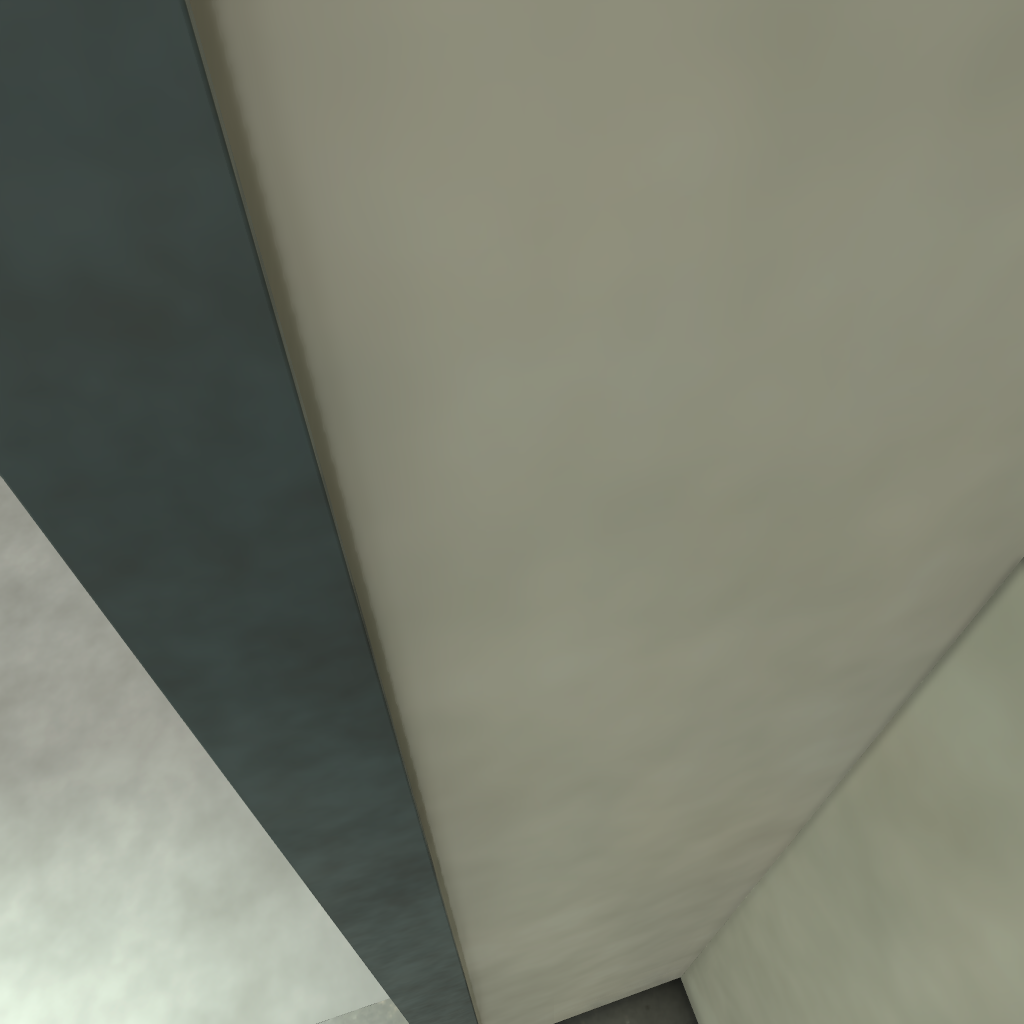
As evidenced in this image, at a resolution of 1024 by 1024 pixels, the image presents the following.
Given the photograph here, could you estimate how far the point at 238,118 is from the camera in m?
0.133

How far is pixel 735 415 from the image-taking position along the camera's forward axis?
230 millimetres

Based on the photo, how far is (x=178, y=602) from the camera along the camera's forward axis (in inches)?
7.89

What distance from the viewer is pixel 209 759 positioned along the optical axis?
139.4cm

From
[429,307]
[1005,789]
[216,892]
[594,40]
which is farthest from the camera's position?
[216,892]

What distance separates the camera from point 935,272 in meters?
0.211

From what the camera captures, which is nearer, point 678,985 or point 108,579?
point 108,579

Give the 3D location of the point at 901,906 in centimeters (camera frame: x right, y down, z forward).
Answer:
(26.8, 27.2, 54.6)

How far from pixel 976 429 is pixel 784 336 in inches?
4.37

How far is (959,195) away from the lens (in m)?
0.193

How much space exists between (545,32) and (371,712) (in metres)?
0.211

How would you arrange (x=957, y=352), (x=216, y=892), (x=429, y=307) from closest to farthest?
(x=429, y=307), (x=957, y=352), (x=216, y=892)

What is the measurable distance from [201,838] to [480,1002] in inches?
26.67

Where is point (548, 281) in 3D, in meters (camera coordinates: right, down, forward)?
(0.008, -0.051, 0.176)

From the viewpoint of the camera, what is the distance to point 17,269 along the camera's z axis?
12.8cm

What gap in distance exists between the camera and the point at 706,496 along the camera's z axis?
257 millimetres

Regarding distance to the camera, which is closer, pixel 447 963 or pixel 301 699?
pixel 301 699

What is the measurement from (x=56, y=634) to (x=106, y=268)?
1674mm

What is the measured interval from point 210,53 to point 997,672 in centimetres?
43.7

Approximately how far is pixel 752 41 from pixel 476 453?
0.360 feet

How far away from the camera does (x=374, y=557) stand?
23.0cm

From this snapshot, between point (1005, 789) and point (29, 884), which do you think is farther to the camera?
point (29, 884)

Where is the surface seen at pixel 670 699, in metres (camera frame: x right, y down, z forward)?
(0.075, 0.089, 0.374)
